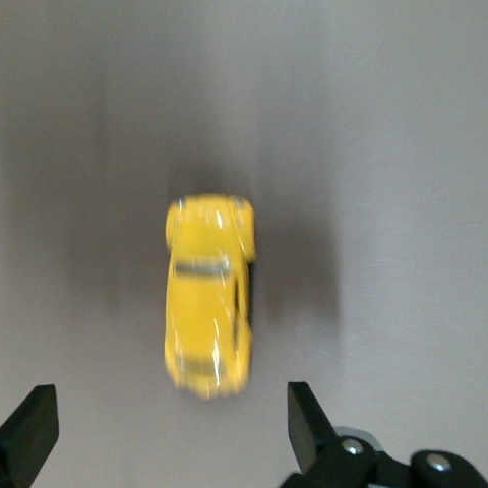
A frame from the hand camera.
### alignment move for the car at (209, 295)?
Options: right by 16 millimetres and down by 31 millimetres | right by 16 millimetres and up by 31 millimetres
right by 16 millimetres and up by 31 millimetres

### How far in the gripper's pointing direction does the car at (209, 295) lie beyond the fingertips?
Options: 35 millimetres | 73 millimetres | 152 millimetres | 17 millimetres
35 millimetres

